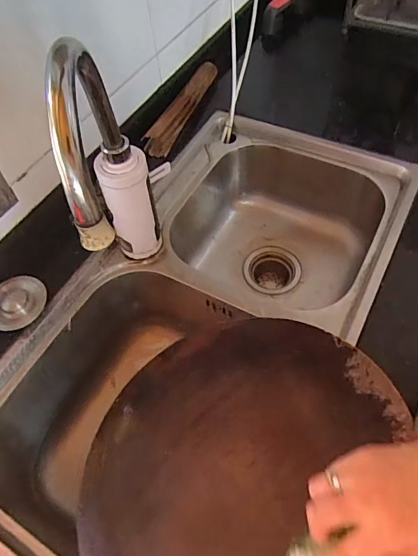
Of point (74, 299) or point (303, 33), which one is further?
point (303, 33)

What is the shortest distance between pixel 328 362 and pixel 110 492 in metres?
0.278

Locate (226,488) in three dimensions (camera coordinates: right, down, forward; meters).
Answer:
(0.018, 0.208, 0.445)

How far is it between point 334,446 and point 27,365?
400mm

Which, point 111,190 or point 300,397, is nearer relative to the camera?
point 300,397

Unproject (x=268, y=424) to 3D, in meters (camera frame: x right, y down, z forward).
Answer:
(0.064, 0.157, 0.478)

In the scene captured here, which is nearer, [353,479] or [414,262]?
[353,479]

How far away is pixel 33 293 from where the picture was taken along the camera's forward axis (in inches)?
24.10

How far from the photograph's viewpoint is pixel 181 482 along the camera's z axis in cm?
46.2

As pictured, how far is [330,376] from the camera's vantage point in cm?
48.6

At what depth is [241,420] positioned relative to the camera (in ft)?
1.607

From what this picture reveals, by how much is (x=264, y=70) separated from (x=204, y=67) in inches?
9.21

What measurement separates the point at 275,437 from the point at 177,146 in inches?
20.96

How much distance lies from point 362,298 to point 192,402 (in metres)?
0.268

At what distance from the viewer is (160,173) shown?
2.063 feet

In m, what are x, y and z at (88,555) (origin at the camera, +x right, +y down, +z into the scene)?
(-0.120, 0.277, 0.452)

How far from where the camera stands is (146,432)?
0.516 meters

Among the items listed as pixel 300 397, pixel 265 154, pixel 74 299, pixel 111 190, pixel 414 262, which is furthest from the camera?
pixel 414 262

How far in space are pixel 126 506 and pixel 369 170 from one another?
2.032 feet

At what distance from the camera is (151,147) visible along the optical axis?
0.751 m

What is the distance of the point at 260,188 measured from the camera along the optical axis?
875 mm

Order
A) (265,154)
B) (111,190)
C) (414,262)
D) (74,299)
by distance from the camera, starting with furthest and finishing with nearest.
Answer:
(414,262), (265,154), (74,299), (111,190)

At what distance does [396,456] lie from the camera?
0.363m
